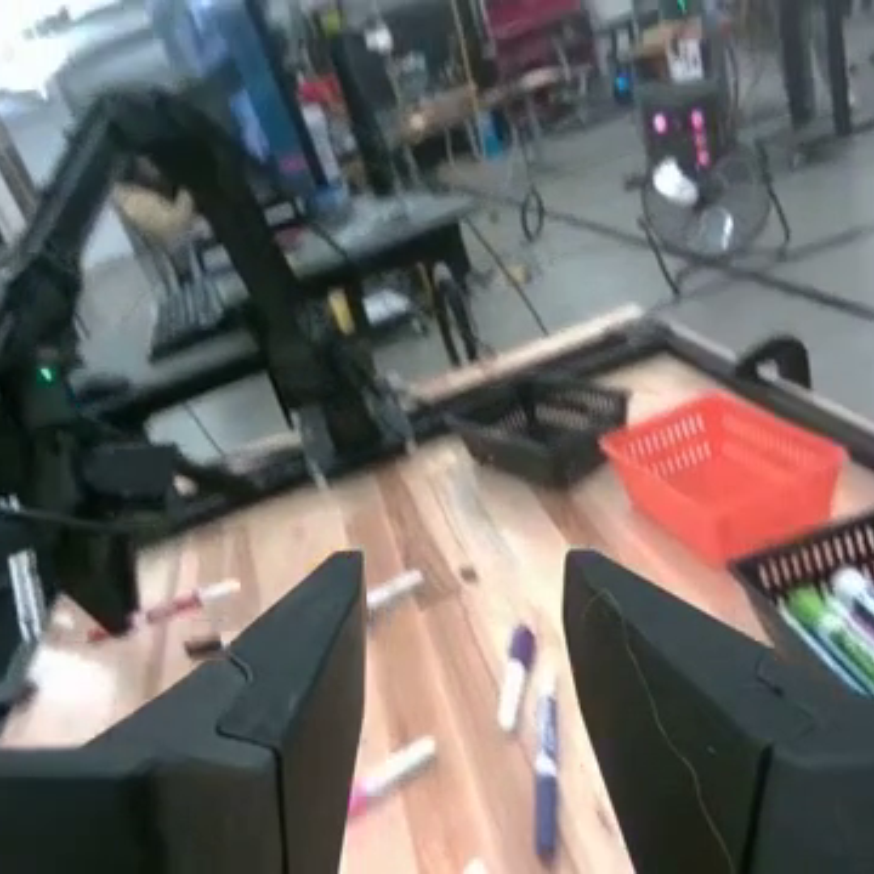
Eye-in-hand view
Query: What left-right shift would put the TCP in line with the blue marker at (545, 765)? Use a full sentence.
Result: The horizontal offset in the image from the tool tip to the blue marker at (545, 765) is 3.1 in to the right.
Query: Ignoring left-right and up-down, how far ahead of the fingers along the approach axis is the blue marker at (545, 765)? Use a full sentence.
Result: The blue marker at (545, 765) lies ahead of the gripper tips, along the gripper axis, by 10.0 in.
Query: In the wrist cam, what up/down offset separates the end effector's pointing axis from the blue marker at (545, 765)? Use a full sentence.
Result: In the tool frame, the up-or-down offset from the tool line to the blue marker at (545, 765) is 10.7 in down.
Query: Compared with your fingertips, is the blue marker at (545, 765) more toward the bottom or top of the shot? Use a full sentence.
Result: The blue marker at (545, 765) is nearer the bottom of the shot than the fingertips.
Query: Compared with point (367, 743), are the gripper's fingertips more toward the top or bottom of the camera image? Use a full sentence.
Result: The gripper's fingertips are closer to the top edge than point (367, 743).
